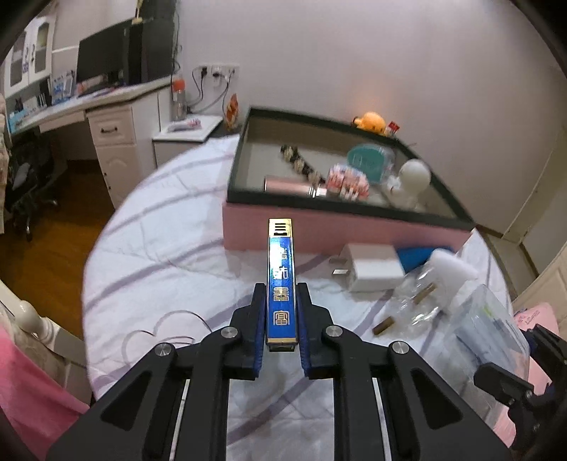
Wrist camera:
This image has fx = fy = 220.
The width of the slim glossy blue-and-gold bar is 1.5 cm.
The distance from the camera to the quilted bedcover is 16.1 cm.
Between the slim glossy blue-and-gold bar at [280, 284] and the quilted bedcover at [170, 254], the distance is 10.1 cm.
